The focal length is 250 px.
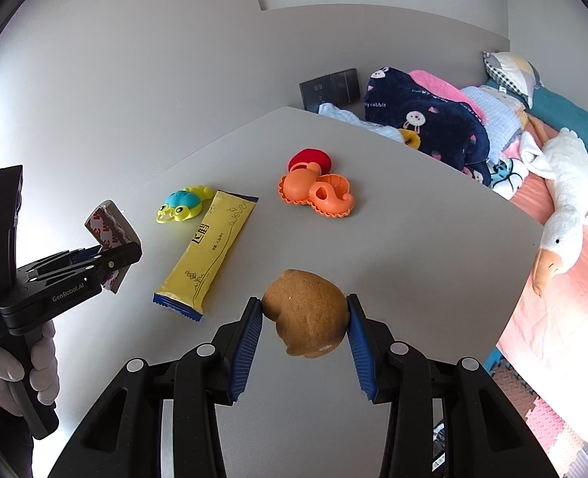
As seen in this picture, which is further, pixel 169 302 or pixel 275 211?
pixel 275 211

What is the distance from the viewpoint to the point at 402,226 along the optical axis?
0.205 meters

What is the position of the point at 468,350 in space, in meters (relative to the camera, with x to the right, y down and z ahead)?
(0.121, 0.078, 0.125)

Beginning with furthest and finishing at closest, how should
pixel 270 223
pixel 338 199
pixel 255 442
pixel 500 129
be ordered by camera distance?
pixel 500 129, pixel 270 223, pixel 338 199, pixel 255 442

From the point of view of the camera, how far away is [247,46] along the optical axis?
13.18 inches

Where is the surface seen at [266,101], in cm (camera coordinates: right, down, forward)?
(-5.7, -27.3, 43.0)

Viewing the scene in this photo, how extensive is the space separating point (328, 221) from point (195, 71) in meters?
0.345

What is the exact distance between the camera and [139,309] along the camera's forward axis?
20.8 centimetres

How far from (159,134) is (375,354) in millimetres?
438

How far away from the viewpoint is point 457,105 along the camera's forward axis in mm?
360

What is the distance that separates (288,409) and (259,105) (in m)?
0.480

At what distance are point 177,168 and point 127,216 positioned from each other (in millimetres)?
122

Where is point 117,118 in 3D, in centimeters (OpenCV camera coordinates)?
(-28.8, -19.5, 28.3)

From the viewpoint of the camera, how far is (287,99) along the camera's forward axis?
1.484 ft

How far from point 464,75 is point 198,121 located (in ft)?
4.083

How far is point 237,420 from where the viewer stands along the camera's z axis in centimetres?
13.2

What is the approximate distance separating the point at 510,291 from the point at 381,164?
0.648 feet

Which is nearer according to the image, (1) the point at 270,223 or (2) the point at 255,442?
(2) the point at 255,442

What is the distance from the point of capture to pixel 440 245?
183mm

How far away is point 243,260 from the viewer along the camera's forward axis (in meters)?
0.220

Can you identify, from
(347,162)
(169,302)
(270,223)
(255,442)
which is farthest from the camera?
(347,162)

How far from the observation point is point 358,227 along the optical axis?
0.708 feet

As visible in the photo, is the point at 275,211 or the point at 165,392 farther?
the point at 275,211
